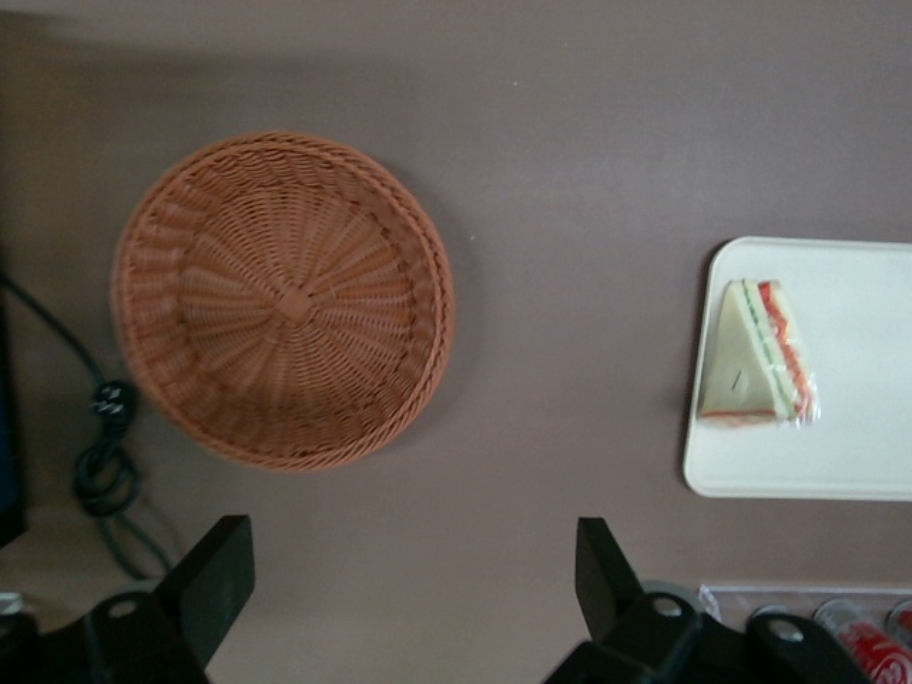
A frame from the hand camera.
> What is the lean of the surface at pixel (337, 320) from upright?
90 deg
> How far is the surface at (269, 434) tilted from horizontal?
54 deg
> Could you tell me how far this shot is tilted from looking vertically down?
11 deg
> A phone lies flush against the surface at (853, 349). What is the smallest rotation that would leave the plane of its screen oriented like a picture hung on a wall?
90 deg
